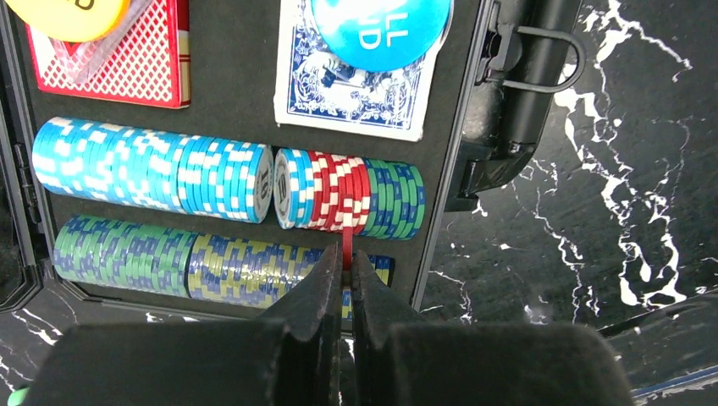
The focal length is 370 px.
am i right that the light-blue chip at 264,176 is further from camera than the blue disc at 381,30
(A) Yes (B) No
(A) Yes
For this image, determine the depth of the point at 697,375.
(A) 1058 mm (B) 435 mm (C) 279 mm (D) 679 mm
(C) 279 mm
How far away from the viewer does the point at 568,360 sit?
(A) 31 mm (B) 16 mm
(A) 31 mm
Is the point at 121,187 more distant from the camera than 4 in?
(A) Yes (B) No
(A) Yes
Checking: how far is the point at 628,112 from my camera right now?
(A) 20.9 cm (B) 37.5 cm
(A) 20.9 cm
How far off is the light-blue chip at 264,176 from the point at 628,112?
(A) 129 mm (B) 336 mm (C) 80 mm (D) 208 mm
(D) 208 mm
